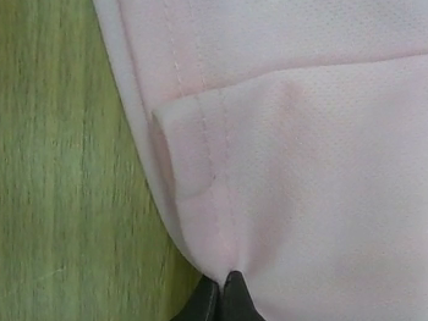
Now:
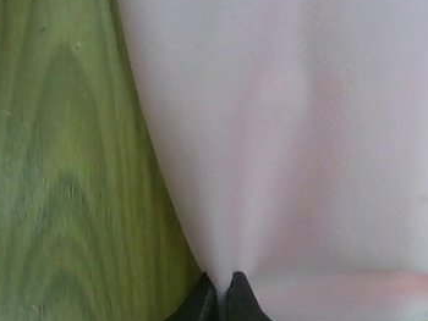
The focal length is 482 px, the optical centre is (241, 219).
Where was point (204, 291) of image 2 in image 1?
on the gripper
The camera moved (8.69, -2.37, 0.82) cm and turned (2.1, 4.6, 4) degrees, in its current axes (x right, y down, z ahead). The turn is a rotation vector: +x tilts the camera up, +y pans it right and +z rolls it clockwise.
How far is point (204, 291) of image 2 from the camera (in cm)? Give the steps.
Match in image 1: it moves with the camera, so can't triangulate
Depth ≈ 12.7 cm
